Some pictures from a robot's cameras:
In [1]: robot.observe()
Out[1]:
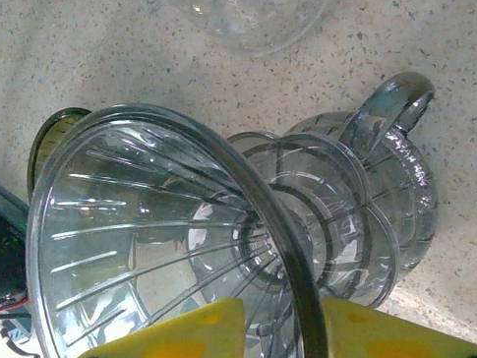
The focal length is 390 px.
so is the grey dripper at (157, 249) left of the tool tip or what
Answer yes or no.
Yes
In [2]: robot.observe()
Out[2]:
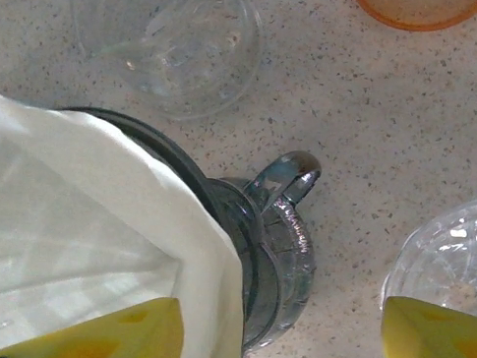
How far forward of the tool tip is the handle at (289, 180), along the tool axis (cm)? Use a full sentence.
The approach-axis offset between the TCP and the handle at (289, 180) is 9.6 centimeters.
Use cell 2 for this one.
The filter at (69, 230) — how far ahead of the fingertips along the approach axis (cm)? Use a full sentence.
The filter at (69, 230) lies ahead of the gripper tips, along the gripper axis, by 4.1 centimeters.
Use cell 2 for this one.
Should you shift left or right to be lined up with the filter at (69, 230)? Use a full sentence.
To center on the filter at (69, 230), the arm must translate left.
